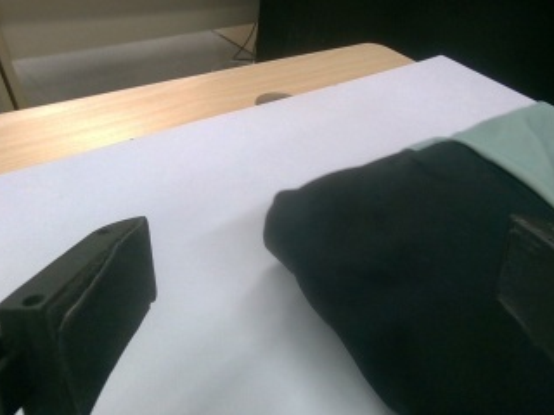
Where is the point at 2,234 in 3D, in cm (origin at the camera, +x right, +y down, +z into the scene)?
(-13.4, 1.3, 18.7)

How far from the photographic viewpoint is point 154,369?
0.494 ft

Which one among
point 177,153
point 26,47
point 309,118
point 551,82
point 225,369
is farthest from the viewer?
point 26,47

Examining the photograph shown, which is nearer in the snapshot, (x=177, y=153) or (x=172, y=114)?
(x=177, y=153)

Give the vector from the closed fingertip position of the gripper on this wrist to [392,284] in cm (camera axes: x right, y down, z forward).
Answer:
(2.9, 2.1, 2.2)

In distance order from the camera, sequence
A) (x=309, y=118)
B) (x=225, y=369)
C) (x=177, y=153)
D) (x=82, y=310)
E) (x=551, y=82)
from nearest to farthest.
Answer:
1. (x=82, y=310)
2. (x=225, y=369)
3. (x=177, y=153)
4. (x=309, y=118)
5. (x=551, y=82)

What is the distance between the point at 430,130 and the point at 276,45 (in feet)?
3.595

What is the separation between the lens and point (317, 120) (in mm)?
309

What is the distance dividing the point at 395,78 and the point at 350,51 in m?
0.123

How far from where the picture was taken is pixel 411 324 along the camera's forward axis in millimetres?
128

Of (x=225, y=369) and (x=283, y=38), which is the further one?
(x=283, y=38)

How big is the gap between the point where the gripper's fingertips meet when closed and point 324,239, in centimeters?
3.5

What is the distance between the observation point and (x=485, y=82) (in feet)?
1.401

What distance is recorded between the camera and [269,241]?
6.30 inches

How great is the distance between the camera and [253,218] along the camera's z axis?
21.8 cm

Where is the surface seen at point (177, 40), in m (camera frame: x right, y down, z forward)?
(-0.481, -0.810, 1.826)

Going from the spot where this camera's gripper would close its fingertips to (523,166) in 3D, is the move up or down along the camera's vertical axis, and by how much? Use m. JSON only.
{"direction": "up", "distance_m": 0.025}

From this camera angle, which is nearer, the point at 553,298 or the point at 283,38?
the point at 553,298

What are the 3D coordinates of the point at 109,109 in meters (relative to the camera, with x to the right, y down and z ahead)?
(-0.137, -0.081, 0.312)

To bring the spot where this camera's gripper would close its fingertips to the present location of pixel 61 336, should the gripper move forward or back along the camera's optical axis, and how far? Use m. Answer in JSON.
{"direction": "back", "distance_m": 0.052}

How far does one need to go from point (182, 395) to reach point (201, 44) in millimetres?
1974

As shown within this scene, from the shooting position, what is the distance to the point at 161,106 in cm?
32.6

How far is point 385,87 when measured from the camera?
37.6 cm

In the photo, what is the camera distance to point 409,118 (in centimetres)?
33.6

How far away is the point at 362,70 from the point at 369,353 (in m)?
0.389

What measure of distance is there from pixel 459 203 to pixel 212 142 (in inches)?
6.82

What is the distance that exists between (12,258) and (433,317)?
0.185 m
